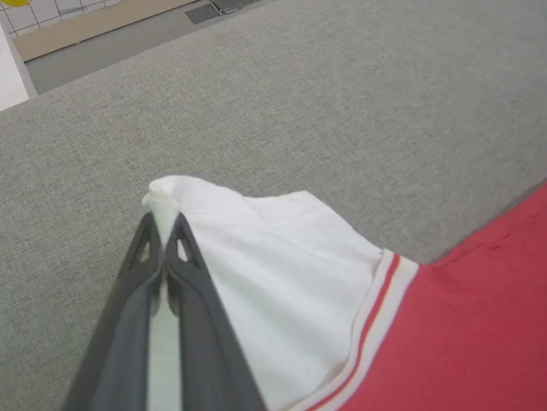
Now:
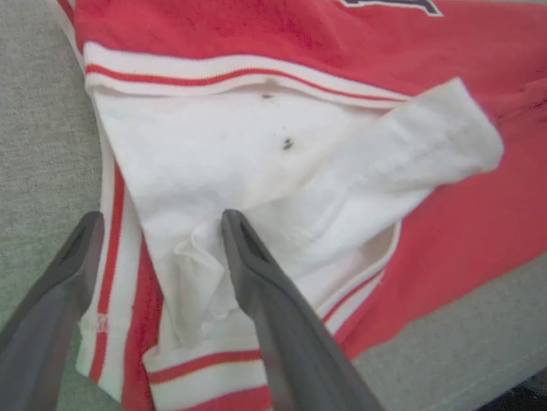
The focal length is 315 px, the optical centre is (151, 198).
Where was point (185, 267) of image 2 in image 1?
moved
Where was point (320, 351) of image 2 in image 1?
on the gripper
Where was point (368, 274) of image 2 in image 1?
out of view
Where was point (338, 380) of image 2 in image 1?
on the gripper
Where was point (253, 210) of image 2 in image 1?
out of view
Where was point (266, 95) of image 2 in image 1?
out of view
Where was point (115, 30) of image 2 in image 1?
out of view
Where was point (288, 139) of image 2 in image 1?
out of view
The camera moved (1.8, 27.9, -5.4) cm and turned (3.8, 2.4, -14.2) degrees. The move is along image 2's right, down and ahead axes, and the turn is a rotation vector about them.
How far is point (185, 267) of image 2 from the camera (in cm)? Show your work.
Same point in image 1: it moved, so can't triangulate
Depth by eye ~ 9.9 cm
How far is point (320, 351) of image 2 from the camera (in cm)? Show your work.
Same point in image 1: it moves with the camera, so can't triangulate
Depth by eye ~ 6.0 cm
